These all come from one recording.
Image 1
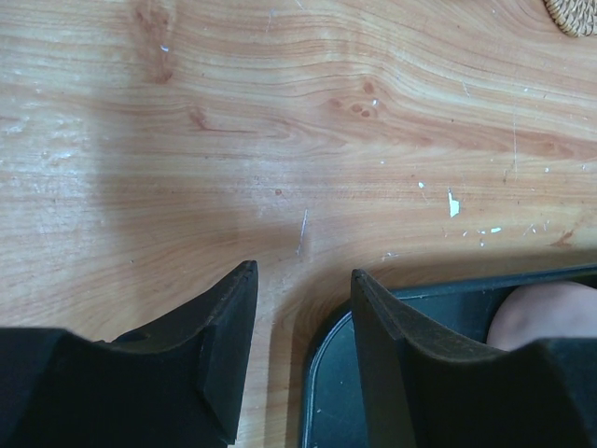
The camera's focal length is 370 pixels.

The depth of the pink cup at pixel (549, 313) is 21.2 centimetres.
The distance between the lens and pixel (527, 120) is 21.4 centimetres.
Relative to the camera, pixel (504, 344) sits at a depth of 23.0 centimetres.
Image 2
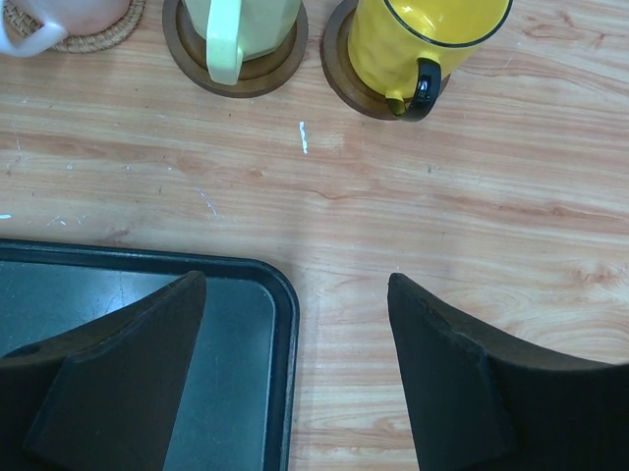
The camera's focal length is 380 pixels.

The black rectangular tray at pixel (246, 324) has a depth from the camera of 28.0 centimetres.
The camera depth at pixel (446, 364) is 8.7 centimetres.
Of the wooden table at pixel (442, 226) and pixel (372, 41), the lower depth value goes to pixel (372, 41).
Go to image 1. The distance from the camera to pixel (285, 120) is 15.4 centimetres.
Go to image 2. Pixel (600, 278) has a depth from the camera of 33.4 centimetres.
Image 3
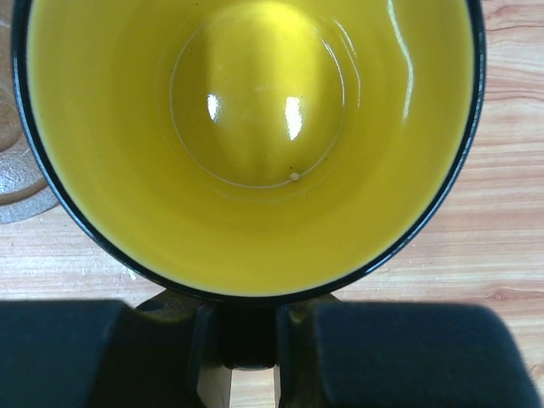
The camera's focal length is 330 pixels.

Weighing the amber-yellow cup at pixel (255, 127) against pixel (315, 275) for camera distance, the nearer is pixel (315, 275).
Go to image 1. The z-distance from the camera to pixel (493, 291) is 23.5 centimetres.
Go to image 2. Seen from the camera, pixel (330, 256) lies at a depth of 29.6 centimetres.
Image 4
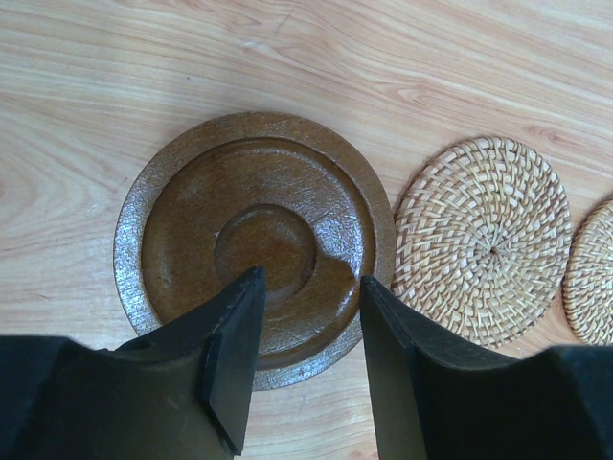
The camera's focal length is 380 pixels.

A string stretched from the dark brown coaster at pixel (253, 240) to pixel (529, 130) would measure 14.7 centimetres.
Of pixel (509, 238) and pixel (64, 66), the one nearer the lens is pixel (64, 66).
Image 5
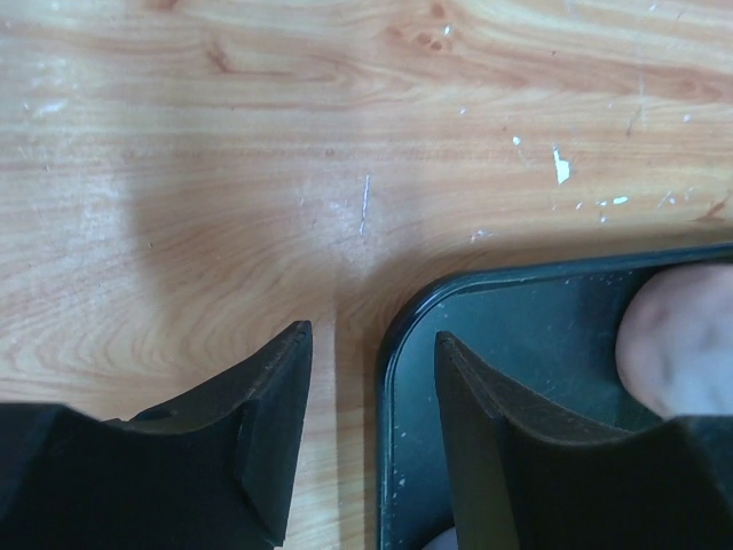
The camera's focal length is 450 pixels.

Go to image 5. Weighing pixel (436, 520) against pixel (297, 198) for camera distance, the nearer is pixel (297, 198).
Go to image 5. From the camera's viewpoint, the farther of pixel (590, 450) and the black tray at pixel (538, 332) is the black tray at pixel (538, 332).
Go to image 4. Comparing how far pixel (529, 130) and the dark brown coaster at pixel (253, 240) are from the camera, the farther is pixel (529, 130).
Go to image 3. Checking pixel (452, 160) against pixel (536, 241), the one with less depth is pixel (452, 160).
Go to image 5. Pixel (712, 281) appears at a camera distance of 20.3 centimetres.
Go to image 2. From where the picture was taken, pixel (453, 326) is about 9.1 centimetres away.
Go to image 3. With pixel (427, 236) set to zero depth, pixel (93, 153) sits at -10.9 centimetres.
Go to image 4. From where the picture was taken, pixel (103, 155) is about 13.2 centimetres away.
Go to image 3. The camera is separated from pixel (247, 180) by 15.2 centimetres.
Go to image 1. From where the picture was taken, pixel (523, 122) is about 21.3 centimetres away.
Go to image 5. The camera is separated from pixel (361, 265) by 16.9 centimetres.
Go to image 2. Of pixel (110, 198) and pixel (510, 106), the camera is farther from pixel (510, 106).
